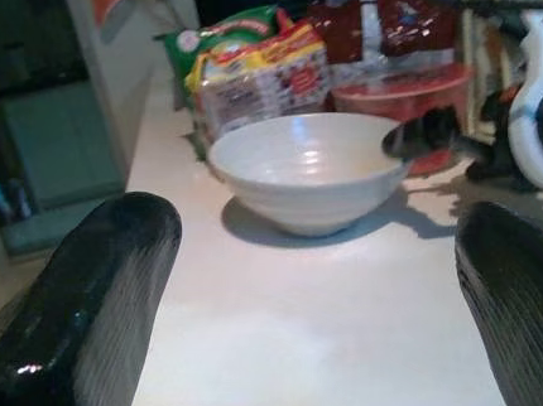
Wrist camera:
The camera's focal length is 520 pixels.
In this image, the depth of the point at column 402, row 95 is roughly forty-four centimetres.
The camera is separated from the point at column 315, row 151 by forty-six centimetres.
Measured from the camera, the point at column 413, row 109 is forty-four centimetres away.
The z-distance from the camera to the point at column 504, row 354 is eight centimetres.
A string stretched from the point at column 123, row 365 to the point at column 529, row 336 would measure six centimetres.
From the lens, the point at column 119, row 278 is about seven centimetres away.
